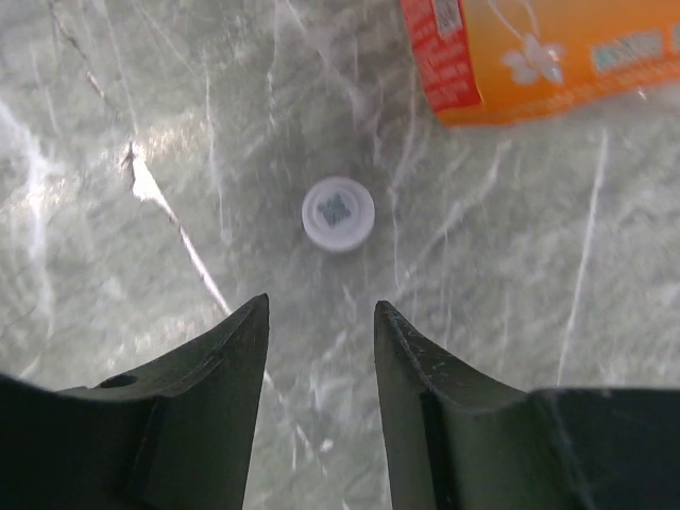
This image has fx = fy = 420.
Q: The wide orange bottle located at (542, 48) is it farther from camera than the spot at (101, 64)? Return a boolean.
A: False
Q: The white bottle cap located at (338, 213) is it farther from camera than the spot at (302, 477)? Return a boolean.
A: False
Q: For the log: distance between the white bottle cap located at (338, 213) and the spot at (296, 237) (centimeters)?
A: 2.2 centimeters
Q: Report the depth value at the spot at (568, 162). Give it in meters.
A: 0.200 meters
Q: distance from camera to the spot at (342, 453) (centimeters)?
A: 23.1 centimeters
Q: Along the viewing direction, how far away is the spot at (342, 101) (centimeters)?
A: 17.3 centimeters
